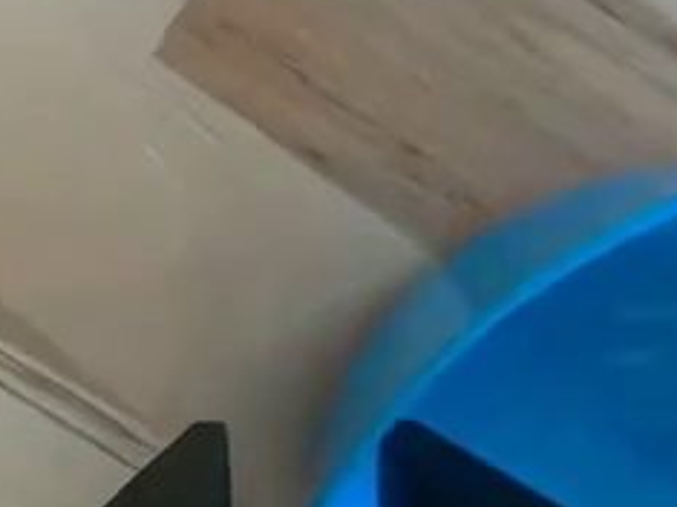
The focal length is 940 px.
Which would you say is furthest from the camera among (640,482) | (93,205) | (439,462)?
(640,482)

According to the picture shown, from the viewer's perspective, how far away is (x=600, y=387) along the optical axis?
139mm

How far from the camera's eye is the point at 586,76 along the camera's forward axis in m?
0.128

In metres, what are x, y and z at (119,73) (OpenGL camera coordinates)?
(-0.028, 0.023, -0.119)

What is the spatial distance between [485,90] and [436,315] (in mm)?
30

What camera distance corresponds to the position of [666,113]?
131 mm

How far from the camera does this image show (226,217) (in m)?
0.126

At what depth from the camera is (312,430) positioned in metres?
0.137

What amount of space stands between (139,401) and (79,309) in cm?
1.6

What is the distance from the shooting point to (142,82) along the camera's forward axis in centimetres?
12.0

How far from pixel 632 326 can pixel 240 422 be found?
0.057 m

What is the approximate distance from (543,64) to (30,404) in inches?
3.33

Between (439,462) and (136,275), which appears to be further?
(136,275)

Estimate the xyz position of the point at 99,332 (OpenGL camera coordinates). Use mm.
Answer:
(-34, -11, -129)

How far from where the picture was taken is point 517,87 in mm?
127

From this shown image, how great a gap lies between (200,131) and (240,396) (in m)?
0.039

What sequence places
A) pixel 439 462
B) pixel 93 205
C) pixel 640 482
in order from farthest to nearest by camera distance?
pixel 640 482
pixel 93 205
pixel 439 462

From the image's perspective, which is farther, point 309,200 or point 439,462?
point 309,200

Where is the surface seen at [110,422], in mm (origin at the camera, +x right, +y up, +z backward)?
(-33, -25, -133)

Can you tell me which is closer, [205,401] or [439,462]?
[439,462]

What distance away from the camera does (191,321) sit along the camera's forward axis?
0.427 ft

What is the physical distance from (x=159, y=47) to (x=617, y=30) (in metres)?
0.059

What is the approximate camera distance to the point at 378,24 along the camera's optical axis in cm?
12.2
